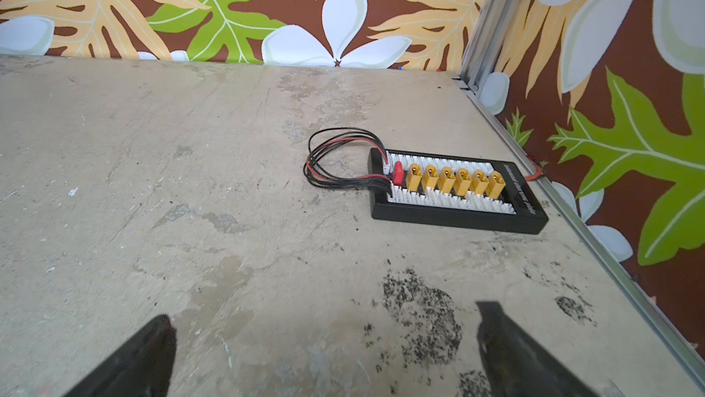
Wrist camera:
Can you tell me the distance from the gripper's fingers to the connector board located at x=456, y=183? Report lengths in centimeters. 21.0 cm
